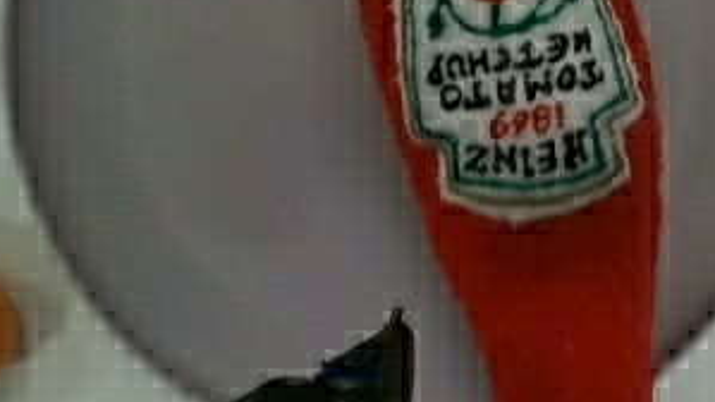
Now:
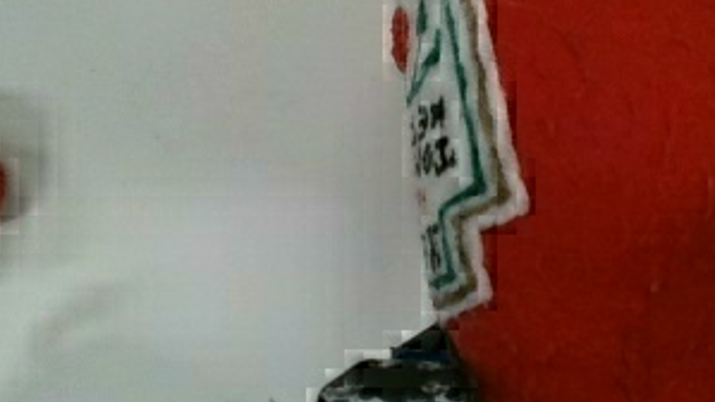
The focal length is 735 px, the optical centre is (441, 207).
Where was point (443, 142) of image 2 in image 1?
moved
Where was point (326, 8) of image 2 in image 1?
out of view
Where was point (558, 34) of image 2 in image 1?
out of view
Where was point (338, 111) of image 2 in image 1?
out of view
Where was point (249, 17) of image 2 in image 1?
out of view
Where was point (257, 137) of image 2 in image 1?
out of view
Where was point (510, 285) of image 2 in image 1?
moved
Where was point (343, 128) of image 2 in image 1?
out of view
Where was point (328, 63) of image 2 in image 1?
out of view
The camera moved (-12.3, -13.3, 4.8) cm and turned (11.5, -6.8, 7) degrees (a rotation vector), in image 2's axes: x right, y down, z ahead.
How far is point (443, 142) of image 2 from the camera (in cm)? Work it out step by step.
In image 1: it moved, so can't triangulate
Depth ≈ 12.4 cm
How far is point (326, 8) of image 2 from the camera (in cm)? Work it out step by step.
In image 1: out of view, so can't triangulate
Depth ≈ 23.4 cm
